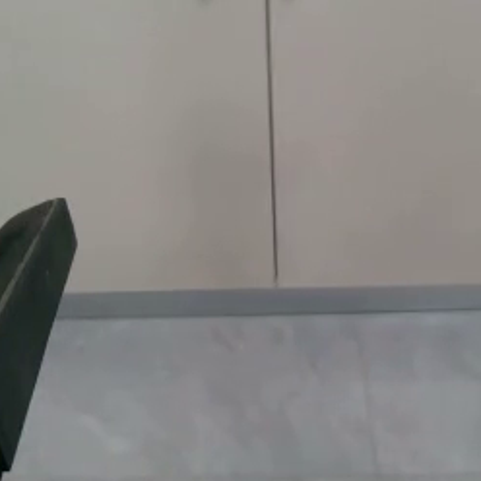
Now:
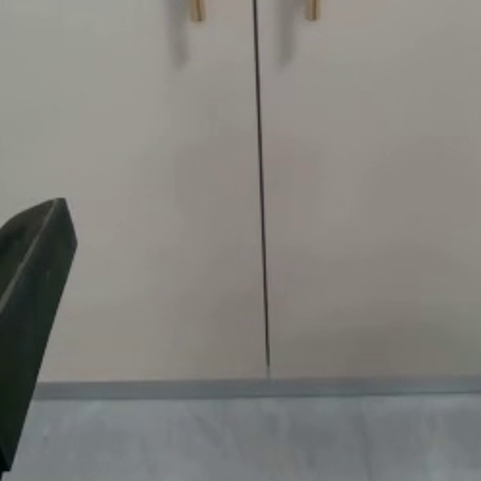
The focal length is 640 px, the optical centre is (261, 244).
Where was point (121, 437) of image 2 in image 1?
[146, 347]
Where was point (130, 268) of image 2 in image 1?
[161, 177]
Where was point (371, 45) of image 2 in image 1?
out of view
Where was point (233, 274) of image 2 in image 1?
[246, 183]
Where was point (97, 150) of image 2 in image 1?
[138, 69]
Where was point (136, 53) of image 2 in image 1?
out of view
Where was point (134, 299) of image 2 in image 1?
[163, 207]
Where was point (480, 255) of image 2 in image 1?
[452, 165]
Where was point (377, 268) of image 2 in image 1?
[366, 177]
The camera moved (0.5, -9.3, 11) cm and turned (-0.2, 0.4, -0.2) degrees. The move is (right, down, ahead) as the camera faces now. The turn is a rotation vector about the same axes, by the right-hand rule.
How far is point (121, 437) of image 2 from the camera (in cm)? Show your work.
Match in image 1: (146, 347)
Lens distortion: small
With the camera's turn undone = (146, 347) rotated by (0.2, -0.4, 0.2) degrees = (141, 344)
Shift in y = 344 - 437 = -93 px
Pixels from centre = 344 - 244 = 100 px
Depth = (focal length * move down - pixels from centre * move ahead) / shift = (640 * (-9.3) - 100 * 11) / (-93) = (-5952 - 1100) / (-93) = -7052 / (-93) = 75.8 cm
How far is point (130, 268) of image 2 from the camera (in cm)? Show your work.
Match in image 1: (161, 177)
Lens distortion: small
With the camera's turn undone = (161, 177) rotated by (0.2, -0.4, 0.2) degrees = (157, 174)
Shift in y = 174 - 268 = -94 px
Pixels from centre = 174 - 244 = -70 px
Depth = (focal length * move down - pixels from centre * move ahead) / shift = (640 * (-9.3) - (-70) * 11) / (-94) = (-5952 - (-770)) / (-94) = -5182 / (-94) = 55.1 cm
